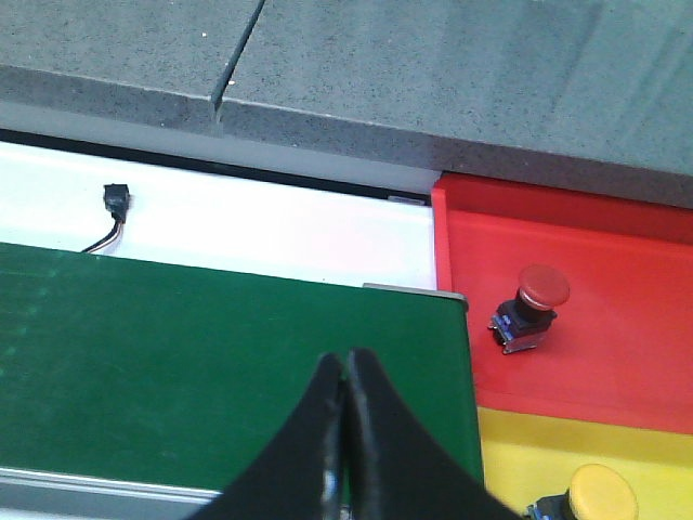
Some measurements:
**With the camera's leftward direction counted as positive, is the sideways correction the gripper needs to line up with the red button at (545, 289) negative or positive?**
Negative.

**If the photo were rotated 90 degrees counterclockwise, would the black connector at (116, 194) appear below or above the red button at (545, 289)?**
Below.

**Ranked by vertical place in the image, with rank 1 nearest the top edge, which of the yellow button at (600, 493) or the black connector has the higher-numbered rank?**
The yellow button.

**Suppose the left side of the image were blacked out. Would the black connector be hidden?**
Yes.

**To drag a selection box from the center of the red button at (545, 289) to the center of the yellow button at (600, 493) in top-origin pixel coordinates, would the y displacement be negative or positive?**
Positive.

